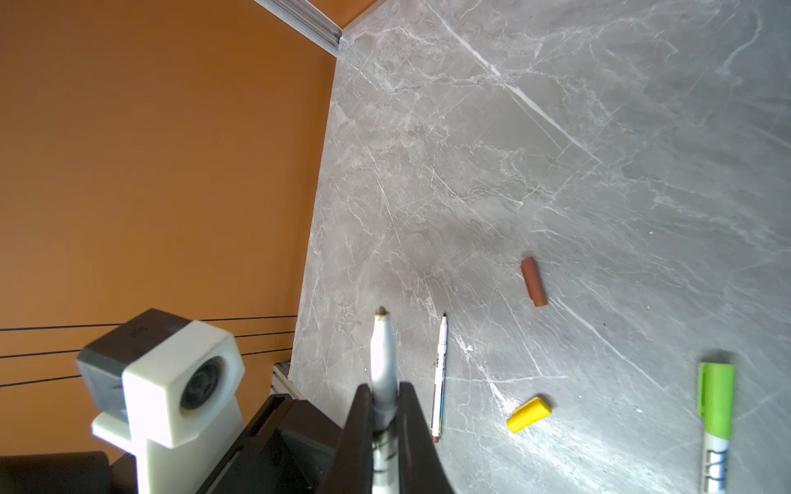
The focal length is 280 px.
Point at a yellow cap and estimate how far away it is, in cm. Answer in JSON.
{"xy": [534, 410], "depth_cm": 23.8}
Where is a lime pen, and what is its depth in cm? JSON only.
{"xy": [715, 374], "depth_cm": 17.1}
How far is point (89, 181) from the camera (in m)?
0.42
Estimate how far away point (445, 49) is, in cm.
38.1
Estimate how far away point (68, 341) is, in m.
0.42
